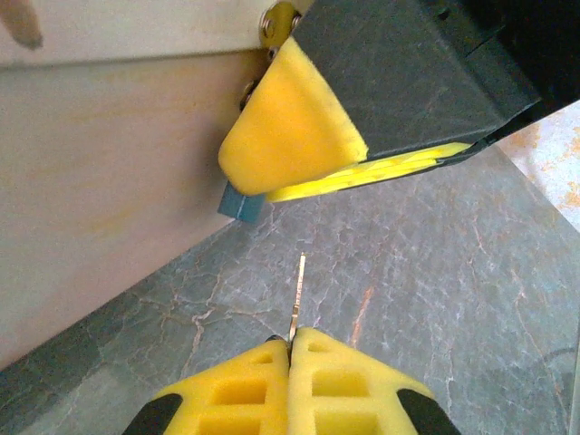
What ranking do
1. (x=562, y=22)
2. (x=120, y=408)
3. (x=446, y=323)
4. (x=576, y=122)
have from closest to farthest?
(x=562, y=22)
(x=120, y=408)
(x=446, y=323)
(x=576, y=122)

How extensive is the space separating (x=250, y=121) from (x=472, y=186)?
466 millimetres

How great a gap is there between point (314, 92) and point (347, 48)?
1.4 centimetres

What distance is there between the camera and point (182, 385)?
0.07 metres

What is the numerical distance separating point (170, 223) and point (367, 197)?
25.1 centimetres

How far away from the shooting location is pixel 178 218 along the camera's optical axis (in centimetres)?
11.0

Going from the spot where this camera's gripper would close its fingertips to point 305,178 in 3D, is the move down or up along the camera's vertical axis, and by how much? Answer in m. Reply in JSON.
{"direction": "up", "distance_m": 0.045}

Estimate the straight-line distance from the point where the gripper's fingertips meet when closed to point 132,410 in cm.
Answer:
9.9

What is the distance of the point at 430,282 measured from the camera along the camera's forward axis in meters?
0.31

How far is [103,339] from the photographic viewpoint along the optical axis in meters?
0.16

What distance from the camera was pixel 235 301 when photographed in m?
0.20

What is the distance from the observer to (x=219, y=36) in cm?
8.2

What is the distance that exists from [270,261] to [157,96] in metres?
0.17

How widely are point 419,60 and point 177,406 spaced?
8.9 cm

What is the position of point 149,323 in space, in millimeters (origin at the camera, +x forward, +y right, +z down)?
(173, -66, 51)

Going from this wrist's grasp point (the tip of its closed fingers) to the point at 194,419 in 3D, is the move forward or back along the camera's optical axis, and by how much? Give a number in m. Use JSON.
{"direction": "back", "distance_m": 0.036}

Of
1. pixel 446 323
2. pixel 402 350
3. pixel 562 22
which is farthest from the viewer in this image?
pixel 446 323

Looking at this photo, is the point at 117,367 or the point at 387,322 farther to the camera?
the point at 387,322

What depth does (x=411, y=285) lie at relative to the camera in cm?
29.4

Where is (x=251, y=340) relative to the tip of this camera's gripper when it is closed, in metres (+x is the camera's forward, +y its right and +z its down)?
(0.101, -0.020, 0.032)

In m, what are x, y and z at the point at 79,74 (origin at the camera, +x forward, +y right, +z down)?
(0.061, -0.036, -0.025)

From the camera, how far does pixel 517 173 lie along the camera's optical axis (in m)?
0.61

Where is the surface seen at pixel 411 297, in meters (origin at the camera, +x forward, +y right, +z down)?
(0.285, 0.101, 0.064)

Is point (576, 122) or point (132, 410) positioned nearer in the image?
point (132, 410)

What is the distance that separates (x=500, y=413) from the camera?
263 millimetres

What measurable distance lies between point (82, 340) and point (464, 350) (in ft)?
0.88

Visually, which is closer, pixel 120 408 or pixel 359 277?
pixel 120 408
